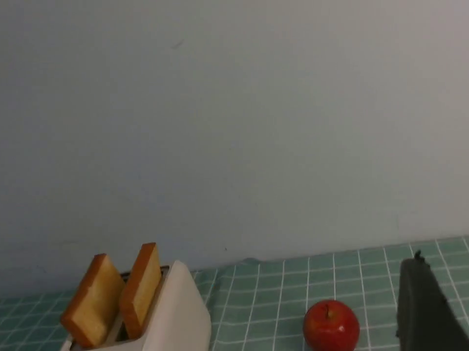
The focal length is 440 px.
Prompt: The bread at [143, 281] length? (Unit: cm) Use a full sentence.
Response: Along its longest axis, the bread at [143, 281] measures 12.2 centimetres.

